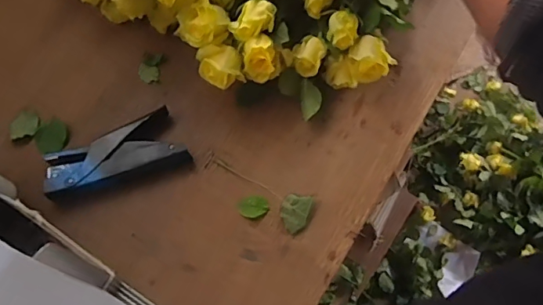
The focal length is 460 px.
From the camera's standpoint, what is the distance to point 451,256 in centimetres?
131.6

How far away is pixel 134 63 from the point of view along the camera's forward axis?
59.3cm

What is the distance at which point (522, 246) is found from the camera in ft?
4.17

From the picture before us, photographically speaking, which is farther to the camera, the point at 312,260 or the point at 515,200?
the point at 515,200

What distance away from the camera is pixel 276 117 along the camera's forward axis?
567mm

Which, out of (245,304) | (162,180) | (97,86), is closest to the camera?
(245,304)

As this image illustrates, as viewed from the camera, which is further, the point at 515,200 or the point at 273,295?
the point at 515,200

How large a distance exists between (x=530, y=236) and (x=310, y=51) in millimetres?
1079

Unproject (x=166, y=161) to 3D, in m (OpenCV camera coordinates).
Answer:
(-0.117, 0.010, 0.525)

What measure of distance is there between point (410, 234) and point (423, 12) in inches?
33.23

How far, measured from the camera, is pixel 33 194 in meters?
0.52

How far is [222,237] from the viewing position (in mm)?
502

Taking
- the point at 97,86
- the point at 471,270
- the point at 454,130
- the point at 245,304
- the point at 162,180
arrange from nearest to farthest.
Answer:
1. the point at 245,304
2. the point at 162,180
3. the point at 97,86
4. the point at 471,270
5. the point at 454,130

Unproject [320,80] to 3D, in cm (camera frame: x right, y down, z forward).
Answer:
(6.1, -8.9, 56.6)

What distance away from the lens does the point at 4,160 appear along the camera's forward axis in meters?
0.54

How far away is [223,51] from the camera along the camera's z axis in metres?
0.51

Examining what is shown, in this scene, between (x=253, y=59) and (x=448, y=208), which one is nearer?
(x=253, y=59)

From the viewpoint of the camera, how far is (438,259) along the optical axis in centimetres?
132.5

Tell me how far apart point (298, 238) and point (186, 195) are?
134 millimetres

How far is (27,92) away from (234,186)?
0.29 m

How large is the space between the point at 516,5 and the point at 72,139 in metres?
0.48

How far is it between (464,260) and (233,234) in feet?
3.34

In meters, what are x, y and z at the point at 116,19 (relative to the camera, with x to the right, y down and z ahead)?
(-0.199, -0.171, 0.605)
